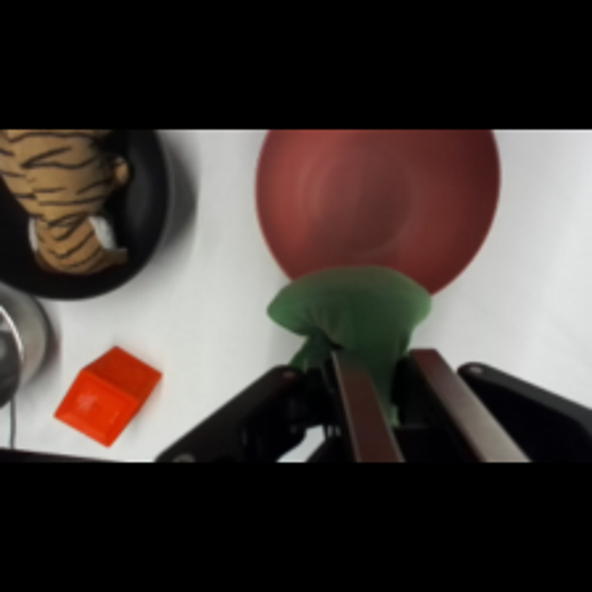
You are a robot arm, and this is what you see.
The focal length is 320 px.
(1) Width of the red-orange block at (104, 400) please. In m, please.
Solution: About 0.057 m.
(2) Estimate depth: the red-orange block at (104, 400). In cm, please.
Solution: About 28.1 cm.
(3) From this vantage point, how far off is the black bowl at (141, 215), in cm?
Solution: About 29.0 cm.
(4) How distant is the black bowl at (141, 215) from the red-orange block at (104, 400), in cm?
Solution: About 16.8 cm.
